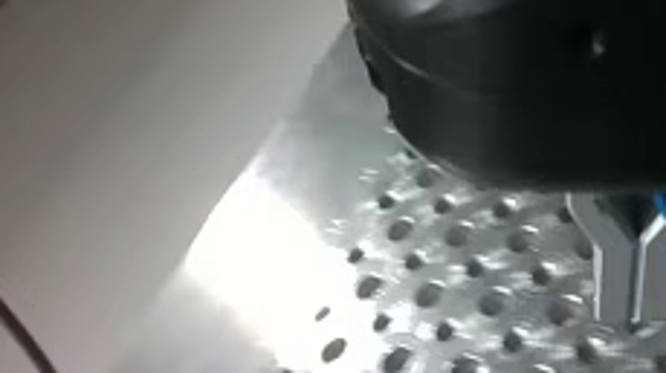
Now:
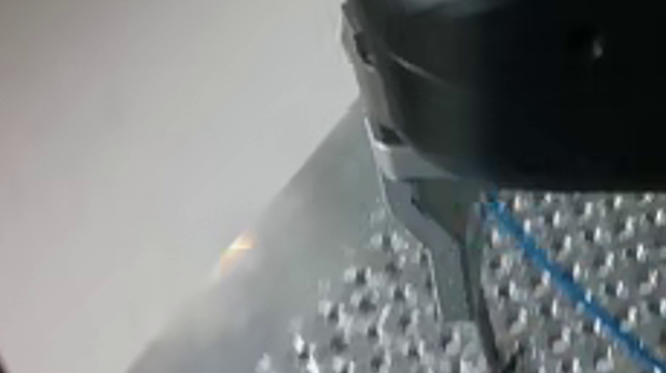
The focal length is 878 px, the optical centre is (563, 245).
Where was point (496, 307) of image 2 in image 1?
hidden
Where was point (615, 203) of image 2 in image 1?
out of view
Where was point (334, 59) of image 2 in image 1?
out of view
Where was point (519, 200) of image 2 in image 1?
out of view
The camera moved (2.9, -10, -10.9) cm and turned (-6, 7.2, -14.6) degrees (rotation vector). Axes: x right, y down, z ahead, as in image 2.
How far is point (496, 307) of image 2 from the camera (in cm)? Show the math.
Match in image 1: hidden, so can't triangulate
Depth by eye ≈ 36.3 cm
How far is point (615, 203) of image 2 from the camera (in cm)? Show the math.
Match in image 1: out of view, so can't triangulate
Depth by eye ≈ 38.8 cm
